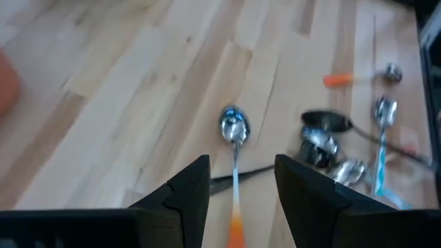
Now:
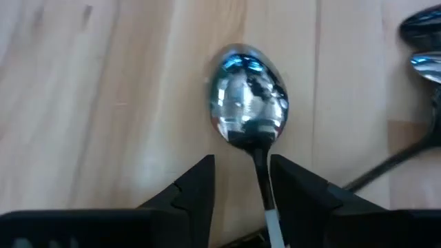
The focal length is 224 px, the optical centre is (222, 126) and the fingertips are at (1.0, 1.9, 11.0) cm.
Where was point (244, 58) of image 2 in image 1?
[235, 112]
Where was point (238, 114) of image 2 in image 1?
[229, 132]
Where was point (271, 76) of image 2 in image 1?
[245, 121]
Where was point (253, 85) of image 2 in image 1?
[236, 124]
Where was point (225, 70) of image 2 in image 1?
[226, 115]
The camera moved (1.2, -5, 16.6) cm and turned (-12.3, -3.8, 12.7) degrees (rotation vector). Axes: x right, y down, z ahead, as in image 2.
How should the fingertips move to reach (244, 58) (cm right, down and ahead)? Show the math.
Same point in image 1: (235, 112)
Lens distortion: small
Without the rotation = (235, 112) rotated by (12.3, 3.8, -12.7) degrees = (242, 58)
Shift in x = 242 - 244 = -2 px, too small to triangulate
Depth by eye ≈ 11.2 cm
Right of the camera = (x - centre x) * depth / focal length = (244 - 222) * 11.2 / 224 = 1.1 cm
Down from the camera = (y - centre y) * depth / focal length = (58 - 126) * 11.2 / 224 = -3.4 cm
From the fingertips = (right, down, depth) - fingertips = (1.1, -3.4, 11.2) - (1.0, 1.9, 11.0) = (0.1, -5.3, 0.2) cm
Would closing now pinch that exact spot? no
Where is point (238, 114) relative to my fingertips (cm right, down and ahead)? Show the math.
Same point in image 1: (229, 132)
Lens distortion: small
Without the rotation = (229, 132) rotated by (12.3, 3.8, -12.7) degrees = (240, 80)
Shift in y = 80 - 114 = -34 px
Pixels from centre = 80 - 126 = -46 px
Depth = (focal length * move down - pixels from centre * move ahead) / shift = (224 * (-5) - (-46) * 16.6) / (-34) = (-1120 - (-763.6)) / (-34) = -356.4 / (-34) = 10.5 cm
Right of the camera = (x - centre x) * depth / focal length = (238 - 222) * 10.5 / 224 = 0.8 cm
Down from the camera = (y - centre y) * depth / focal length = (114 - 126) * 10.5 / 224 = -0.6 cm
From the fingertips = (right, down, depth) - fingertips = (0.8, -0.6, 10.5) - (1.0, 1.9, 11.0) = (-0.2, -2.5, -0.5) cm
Would closing now pinch that exact spot? no
